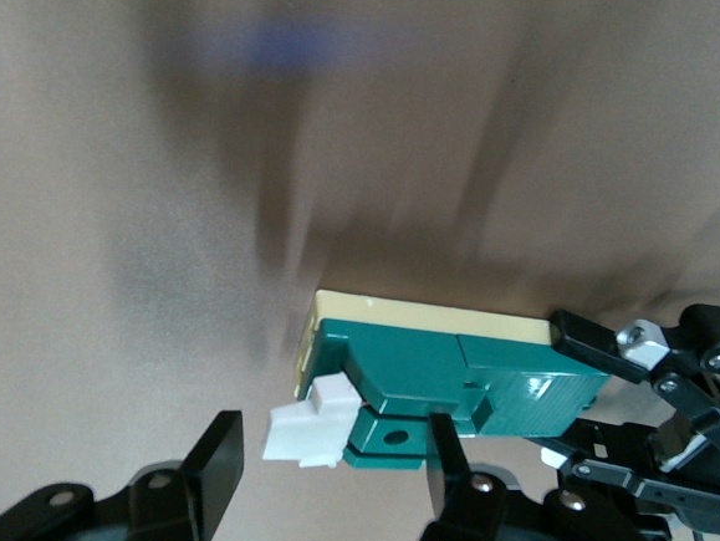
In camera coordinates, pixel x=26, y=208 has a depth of 145 mm.
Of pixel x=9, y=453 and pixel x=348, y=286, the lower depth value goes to pixel x=348, y=286.
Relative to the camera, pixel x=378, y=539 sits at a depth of 302 mm.
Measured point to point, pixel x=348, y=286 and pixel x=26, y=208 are 105 mm apart.
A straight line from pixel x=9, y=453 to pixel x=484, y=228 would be 218 mm long.
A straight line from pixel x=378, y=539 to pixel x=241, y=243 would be 231 mm long.
